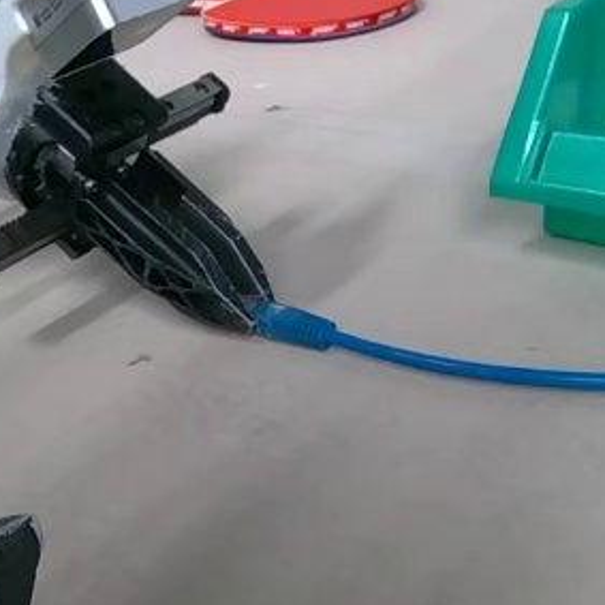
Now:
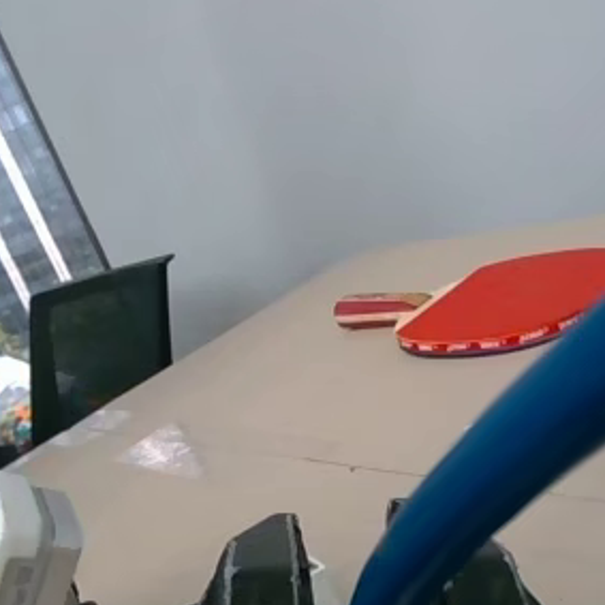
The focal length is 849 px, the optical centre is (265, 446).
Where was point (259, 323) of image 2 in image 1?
hidden
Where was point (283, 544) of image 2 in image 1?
on the gripper
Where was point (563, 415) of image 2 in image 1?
on the gripper
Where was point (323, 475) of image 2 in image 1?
hidden
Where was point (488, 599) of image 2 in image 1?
on the gripper
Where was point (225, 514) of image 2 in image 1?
hidden
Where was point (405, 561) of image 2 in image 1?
on the gripper
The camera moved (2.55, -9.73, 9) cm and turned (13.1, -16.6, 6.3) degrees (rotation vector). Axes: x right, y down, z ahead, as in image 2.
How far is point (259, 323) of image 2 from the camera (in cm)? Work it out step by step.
Match in image 1: hidden, so can't triangulate
Depth ≈ 80.4 cm
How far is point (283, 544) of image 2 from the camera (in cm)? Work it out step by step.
Match in image 1: it moves with the camera, so can't triangulate
Depth ≈ 8.3 cm
